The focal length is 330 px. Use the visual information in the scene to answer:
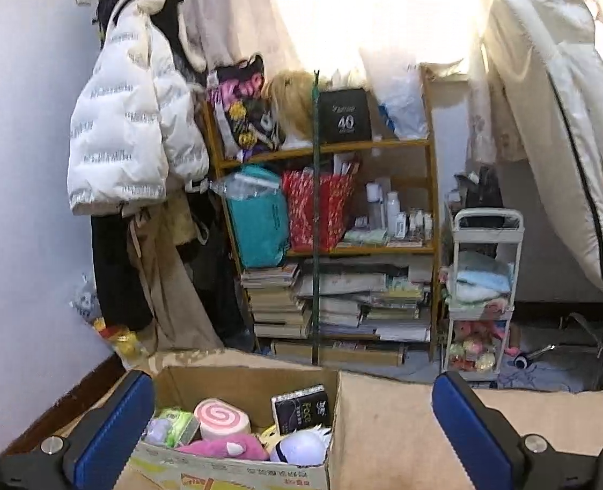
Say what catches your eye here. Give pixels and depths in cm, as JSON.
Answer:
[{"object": "green soft packet", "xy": [175, 426], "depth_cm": 33.4}, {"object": "black boxed pack", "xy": [301, 406], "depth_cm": 34.6}, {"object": "pink swirl roll cushion", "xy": [221, 419], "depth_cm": 36.8}, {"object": "pale lavender round plush", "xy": [303, 447], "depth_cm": 28.9}, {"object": "magenta plush toy", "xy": [228, 447], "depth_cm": 29.0}, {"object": "open brown cardboard box", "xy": [242, 478], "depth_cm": 25.4}]

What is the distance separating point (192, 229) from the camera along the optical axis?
116.1cm

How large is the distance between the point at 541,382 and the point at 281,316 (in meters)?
0.967

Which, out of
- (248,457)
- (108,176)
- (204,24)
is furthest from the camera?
(204,24)

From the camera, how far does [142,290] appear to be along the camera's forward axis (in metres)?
1.087

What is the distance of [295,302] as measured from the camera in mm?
1142

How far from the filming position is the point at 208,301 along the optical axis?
49.46 inches

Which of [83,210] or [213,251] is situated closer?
[83,210]

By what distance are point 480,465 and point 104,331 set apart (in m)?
1.287

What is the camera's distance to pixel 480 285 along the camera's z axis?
2.711 ft

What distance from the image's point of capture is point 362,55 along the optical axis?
86.5cm

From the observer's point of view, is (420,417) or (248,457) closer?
(248,457)

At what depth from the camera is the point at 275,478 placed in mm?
245

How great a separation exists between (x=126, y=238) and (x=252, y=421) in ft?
2.782

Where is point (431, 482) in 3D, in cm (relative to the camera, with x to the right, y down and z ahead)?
(15.5, 27.0, 28.9)

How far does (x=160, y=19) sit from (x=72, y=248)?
935mm

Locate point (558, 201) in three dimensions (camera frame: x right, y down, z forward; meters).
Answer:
(0.623, -0.124, 0.623)

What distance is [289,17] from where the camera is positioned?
0.996m
